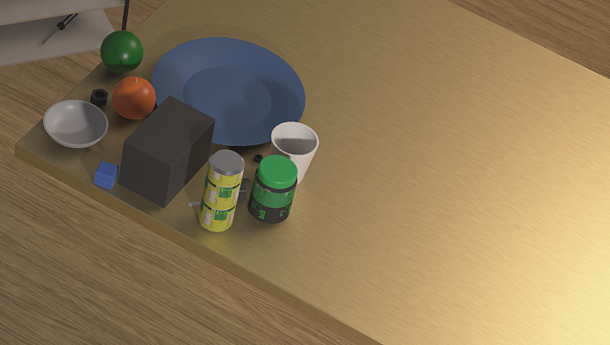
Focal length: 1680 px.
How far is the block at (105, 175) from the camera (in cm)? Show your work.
Actual span ~ 3.7 cm
Opposite edges: (102, 186), (110, 163)
Apparent span = sqrt((110 - 102)**2 + (186 - 163)**2) = 24 px
Depth = focal length * actual span / apparent span = 1680 * 3.7 / 24 = 259.0 cm
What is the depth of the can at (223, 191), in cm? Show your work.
Actual span ~ 5.2 cm
Opposite edges: (203, 187), (238, 194)
Apparent span = sqrt((238 - 203)**2 + (194 - 187)**2) = 36 px
Depth = focal length * actual span / apparent span = 1680 * 5.2 / 36 = 242.7 cm
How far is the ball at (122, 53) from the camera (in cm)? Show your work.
Actual span ~ 6.9 cm
Opposite edges: (106, 36), (136, 67)
Apparent span = sqrt((136 - 106)**2 + (67 - 36)**2) = 43 px
Depth = focal length * actual span / apparent span = 1680 * 6.9 / 43 = 269.6 cm
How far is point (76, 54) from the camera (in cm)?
402.0
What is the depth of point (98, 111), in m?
2.658
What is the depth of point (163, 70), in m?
2.757
